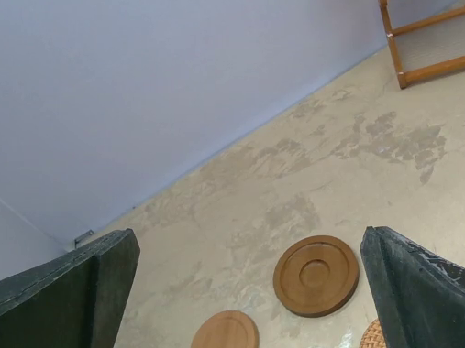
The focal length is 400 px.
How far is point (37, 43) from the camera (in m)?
0.593
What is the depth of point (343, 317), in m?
0.445
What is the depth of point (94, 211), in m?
0.769
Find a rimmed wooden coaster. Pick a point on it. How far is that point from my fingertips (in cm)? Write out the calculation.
Where the fingertips would meet: at (251, 237), depth ≈ 14.8 cm
Rimmed wooden coaster: at (315, 272), depth ≈ 49.5 cm
Forward = object depth - fingertip depth = 49.5 - 14.8 = 34.7 cm
Right of the fingertips ≈ 6.3 cm
Down from the fingertips ≈ 10.3 cm
Total distance = sqrt(forward^2 + right^2 + down^2) = sqrt(34.7^2 + 6.3^2 + 10.3^2) = 36.7 cm
